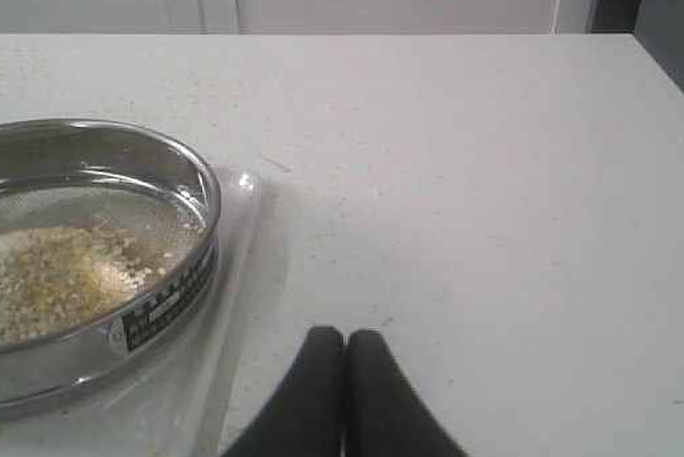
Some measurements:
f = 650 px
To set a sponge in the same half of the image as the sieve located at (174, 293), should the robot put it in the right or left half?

left

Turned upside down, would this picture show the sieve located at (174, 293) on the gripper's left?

no

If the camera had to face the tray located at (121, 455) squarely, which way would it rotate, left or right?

left

